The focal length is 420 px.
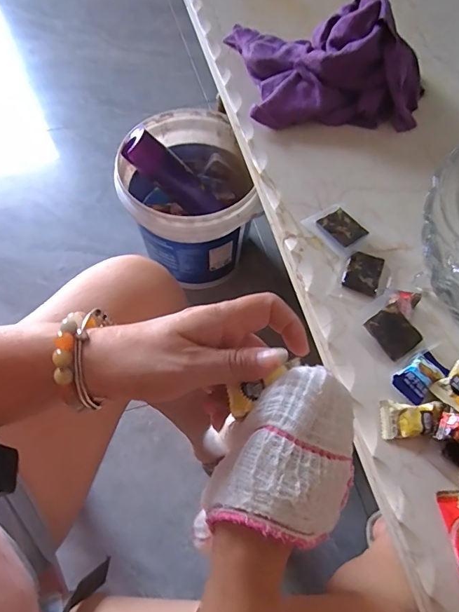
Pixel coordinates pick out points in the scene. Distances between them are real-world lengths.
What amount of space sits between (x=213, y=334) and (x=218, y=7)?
54.8 centimetres

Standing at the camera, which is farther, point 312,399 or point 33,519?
point 33,519

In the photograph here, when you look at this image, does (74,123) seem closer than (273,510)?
No

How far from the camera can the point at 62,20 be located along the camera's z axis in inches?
49.44

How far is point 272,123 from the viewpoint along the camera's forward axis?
479 mm

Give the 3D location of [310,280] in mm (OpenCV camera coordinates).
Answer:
(77, -23, 400)

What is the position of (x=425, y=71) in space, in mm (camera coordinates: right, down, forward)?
(239, -285, 526)

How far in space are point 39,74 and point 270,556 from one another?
53.34 inches

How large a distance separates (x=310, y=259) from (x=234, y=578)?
28.1cm

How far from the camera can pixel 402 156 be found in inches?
18.38

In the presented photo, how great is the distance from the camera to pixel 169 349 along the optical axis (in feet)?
0.746

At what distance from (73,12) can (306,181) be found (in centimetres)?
122.3

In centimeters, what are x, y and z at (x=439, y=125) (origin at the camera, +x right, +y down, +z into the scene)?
(24.1, -20.6, 49.1)

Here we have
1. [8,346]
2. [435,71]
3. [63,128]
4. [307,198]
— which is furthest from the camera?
[63,128]

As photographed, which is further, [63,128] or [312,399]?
[63,128]

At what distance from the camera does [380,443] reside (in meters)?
0.333

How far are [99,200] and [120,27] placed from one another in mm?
626

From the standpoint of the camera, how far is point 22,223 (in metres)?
0.955

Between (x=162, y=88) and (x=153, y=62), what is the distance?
4.04 inches

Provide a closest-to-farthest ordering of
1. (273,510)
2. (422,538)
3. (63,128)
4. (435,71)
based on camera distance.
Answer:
(273,510)
(422,538)
(435,71)
(63,128)

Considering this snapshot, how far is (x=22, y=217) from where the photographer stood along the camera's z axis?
96.2 cm

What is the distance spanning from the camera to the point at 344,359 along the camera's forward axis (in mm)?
368

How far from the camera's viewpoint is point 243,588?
8.32 inches
